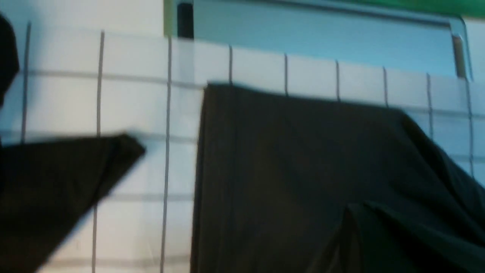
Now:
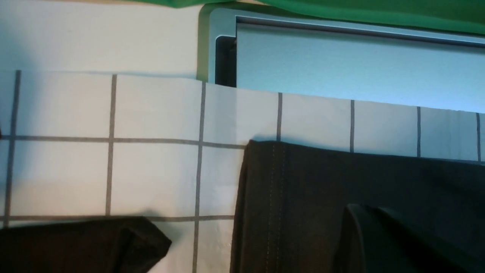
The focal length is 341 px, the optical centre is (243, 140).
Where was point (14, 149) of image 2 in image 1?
[27, 82]
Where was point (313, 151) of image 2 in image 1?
[256, 92]
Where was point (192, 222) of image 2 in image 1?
[163, 141]
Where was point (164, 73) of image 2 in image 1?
[140, 30]
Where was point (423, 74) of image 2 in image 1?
[341, 38]
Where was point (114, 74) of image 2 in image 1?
[102, 29]
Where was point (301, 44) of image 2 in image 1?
[247, 11]
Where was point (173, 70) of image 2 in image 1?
[147, 27]
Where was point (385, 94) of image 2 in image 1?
[312, 52]
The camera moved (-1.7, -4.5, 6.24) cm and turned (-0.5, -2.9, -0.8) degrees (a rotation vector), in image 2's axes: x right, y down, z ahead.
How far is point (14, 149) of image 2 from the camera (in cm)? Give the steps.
In image 1: (27, 82)
Lens distortion: small
With the camera's turn undone = (27, 82) rotated by (0.5, 2.9, 0.8) degrees = (51, 78)
Disparity in y = 78 - 149 = -71 px
Pixels from centre = 78 - 140 = -62 px
Depth = (focal length * move down - pixels from centre * move ahead) / disparity = (341 * (-4.5) - (-62) * 6.24) / (-71) = (-1534.5 - (-386.88)) / (-71) = -1147.62 / (-71) = 16.2 cm
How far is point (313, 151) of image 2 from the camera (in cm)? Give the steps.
In image 1: (256, 92)
Lens distortion: small
With the camera's turn undone = (256, 92) rotated by (0.5, 2.9, 0.8) degrees = (274, 89)
Disparity in y = 89 - 151 = -62 px
Pixels from centre = 89 - 140 = -51 px
Depth = (focal length * move down - pixels from centre * move ahead) / disparity = (341 * (-4.5) - (-51) * 6.24) / (-62) = (-1534.5 - (-318.24)) / (-62) = -1216.26 / (-62) = 19.6 cm
